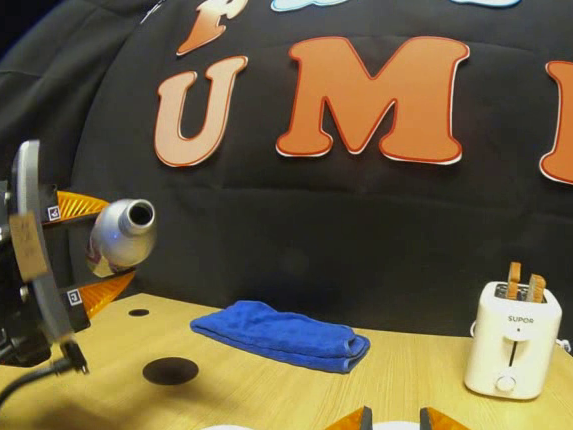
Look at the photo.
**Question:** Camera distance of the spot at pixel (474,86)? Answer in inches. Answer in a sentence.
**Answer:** The z-distance from the camera to the spot at pixel (474,86) is 19 in.

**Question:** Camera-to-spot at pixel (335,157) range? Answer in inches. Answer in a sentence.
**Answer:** The distance from the camera to the spot at pixel (335,157) is 25 in.

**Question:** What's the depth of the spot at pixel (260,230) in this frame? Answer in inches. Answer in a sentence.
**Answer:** The distance between the camera and the spot at pixel (260,230) comes out to 29 in.

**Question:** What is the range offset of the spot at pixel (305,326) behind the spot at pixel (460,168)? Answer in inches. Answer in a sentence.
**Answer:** Subtracting the depth of the spot at pixel (460,168) from that of the spot at pixel (305,326) gives 4 in.

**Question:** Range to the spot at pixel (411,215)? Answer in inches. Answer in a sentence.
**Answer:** The range from the camera to the spot at pixel (411,215) is 23 in.

